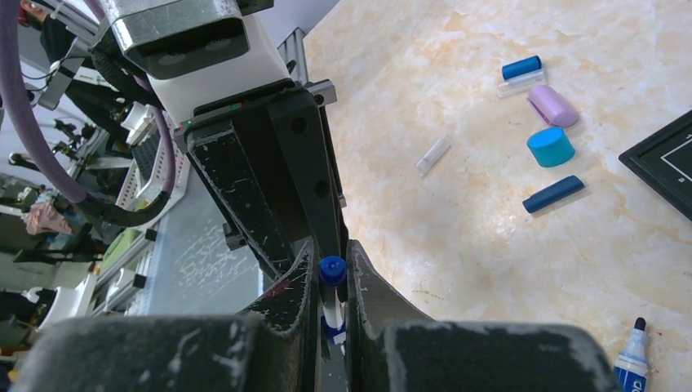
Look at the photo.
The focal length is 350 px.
Operator: What distance is the point at x=530, y=202 from the camera at?
[A] 27 cm [B] 4 cm [C] 8 cm [D] 15 cm
Robot: [A]
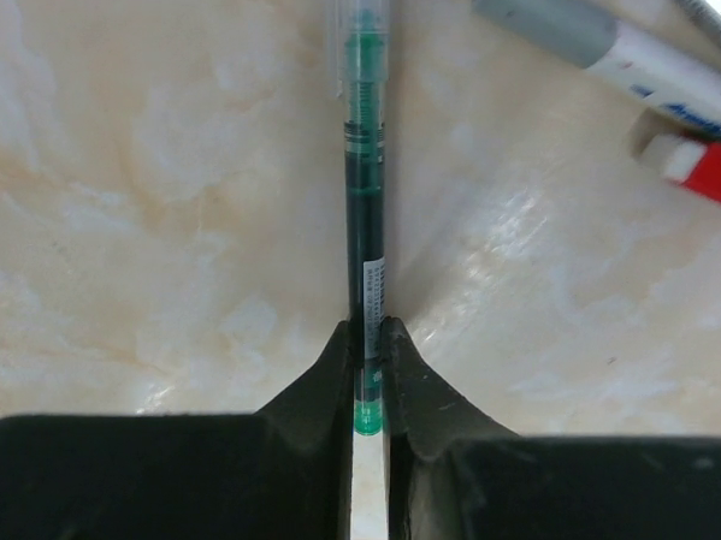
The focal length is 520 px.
Operator: What distance is the point at x=113, y=217 from the camera at?
[A] 62 cm [B] 14 cm [C] 29 cm [D] 7 cm
Robot: [B]
